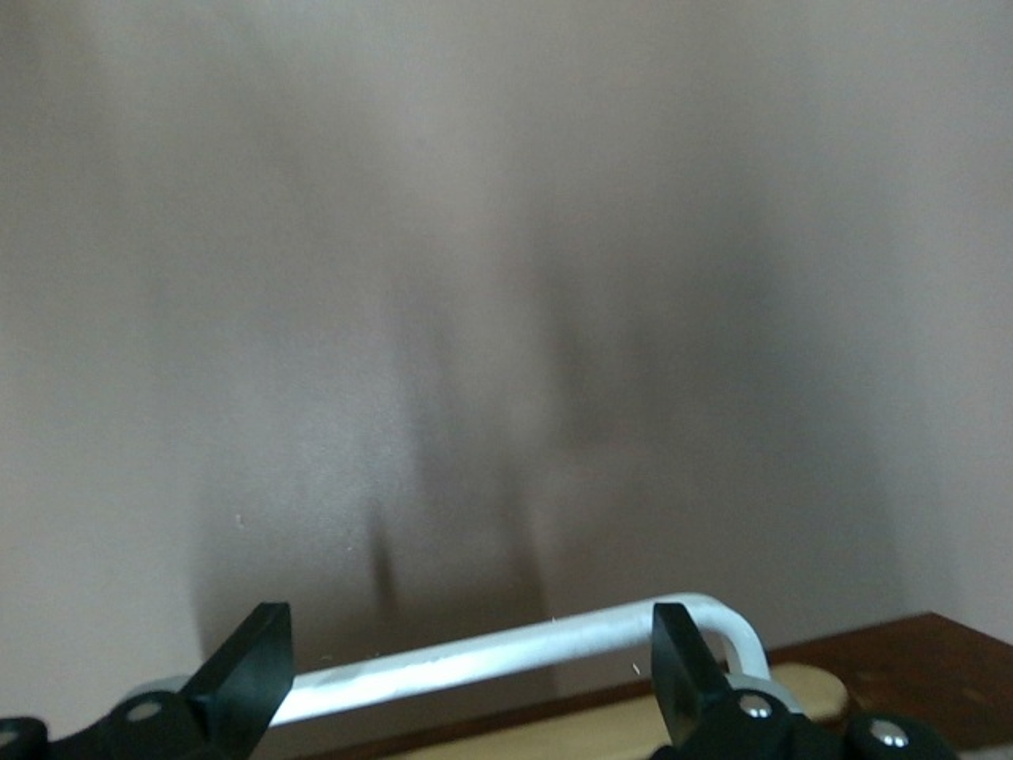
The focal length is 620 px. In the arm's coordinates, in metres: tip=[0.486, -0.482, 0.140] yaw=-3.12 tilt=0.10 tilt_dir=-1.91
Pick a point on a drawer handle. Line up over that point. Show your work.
Drawer handle: pixel (507, 654)
Where the gripper would land: (481, 512)
Error right in the picture ≈ 0.010 m
Error up in the picture ≈ -0.016 m
Picture right, in the arm's axes = (cos(yaw), sin(yaw)) = (cos(-3.12), sin(-3.12)) = (-1.000, -0.022)
Picture up, in the arm's axes = (-sin(yaw), cos(yaw)) = (0.022, -1.000)
Move = error right × picture right + error up × picture up = 0.010 × (-1.000, -0.022) + (-0.016) × (0.022, -1.000) = (-0.010, 0.016) m
New position = tip + move = (0.486, -0.482) + (-0.010, 0.016) = (0.476, -0.466) m
Distance to move = √((-0.010)² + 0.016²) = 0.019 m
Lined up already (within 0.02 m)? 0.019 < 0.02, so yes
